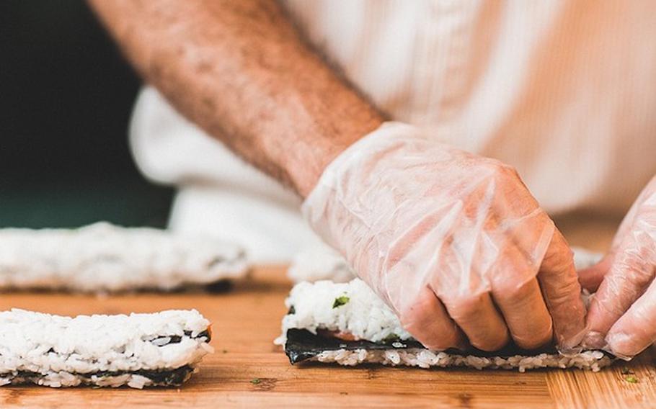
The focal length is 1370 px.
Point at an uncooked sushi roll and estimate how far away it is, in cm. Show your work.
Position in the image: (385, 336)
Edge pixels: (284, 319), (610, 362)
Size in pixels = √((610 - 284)² + (362 - 319)²) = 329 px
Physical size ≈ 19.1 cm
Depth = focal length × physical size / size in pixels = 1370 × 19.1 / 329 = 79.5 cm
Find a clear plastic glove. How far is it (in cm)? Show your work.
Position in the image: (448, 243)
Edge pixels: (331, 163), (582, 332)
Size in pixels = √((582 - 331)² + (332 - 163)²) = 303 px
Physical size ≈ 16.9 cm
Depth = focal length × physical size / size in pixels = 1370 × 16.9 / 303 = 76.4 cm
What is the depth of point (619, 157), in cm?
100.0
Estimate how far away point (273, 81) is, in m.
0.96
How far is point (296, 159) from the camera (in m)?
0.91
